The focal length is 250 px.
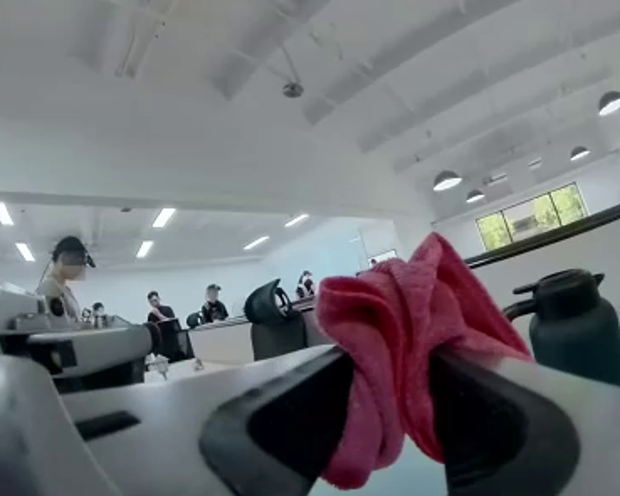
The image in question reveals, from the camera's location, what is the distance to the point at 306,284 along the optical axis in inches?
234.21

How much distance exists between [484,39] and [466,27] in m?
0.608

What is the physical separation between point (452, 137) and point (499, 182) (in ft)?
5.712

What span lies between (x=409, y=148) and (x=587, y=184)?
4446 mm

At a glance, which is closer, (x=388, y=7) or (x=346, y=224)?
(x=388, y=7)

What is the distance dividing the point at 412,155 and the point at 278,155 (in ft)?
10.489

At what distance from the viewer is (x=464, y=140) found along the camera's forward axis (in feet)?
14.130

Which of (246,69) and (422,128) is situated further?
(422,128)

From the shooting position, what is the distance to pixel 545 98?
9.629ft

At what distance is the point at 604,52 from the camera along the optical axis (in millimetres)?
1578

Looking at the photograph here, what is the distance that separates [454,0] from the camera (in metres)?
1.767

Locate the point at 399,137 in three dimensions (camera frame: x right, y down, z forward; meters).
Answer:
(1.625, -2.141, 4.339)

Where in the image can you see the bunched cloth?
(404,318)

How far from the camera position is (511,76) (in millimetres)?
2589

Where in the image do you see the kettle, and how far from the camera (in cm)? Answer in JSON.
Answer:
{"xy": [572, 325], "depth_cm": 20.4}

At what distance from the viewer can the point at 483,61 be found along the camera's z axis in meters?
2.609

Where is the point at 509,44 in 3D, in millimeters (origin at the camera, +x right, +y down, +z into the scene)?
(2733, -3038, 2205)

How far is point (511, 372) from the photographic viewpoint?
0.175 feet
